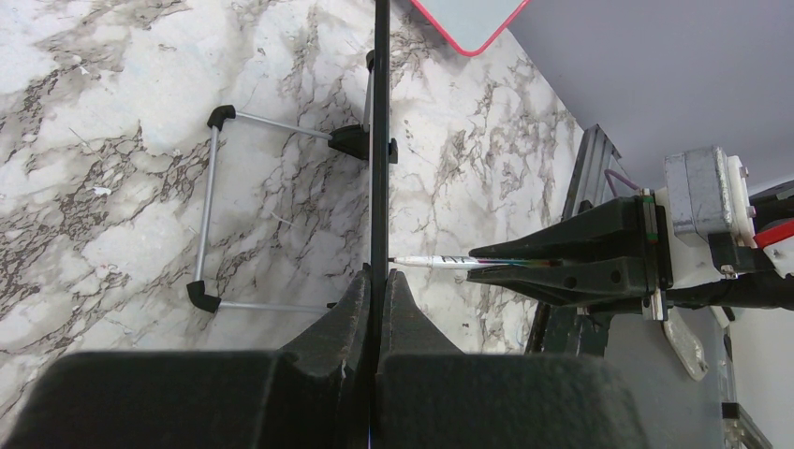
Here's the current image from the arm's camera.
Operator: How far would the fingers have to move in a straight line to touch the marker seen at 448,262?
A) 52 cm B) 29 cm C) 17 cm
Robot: C)
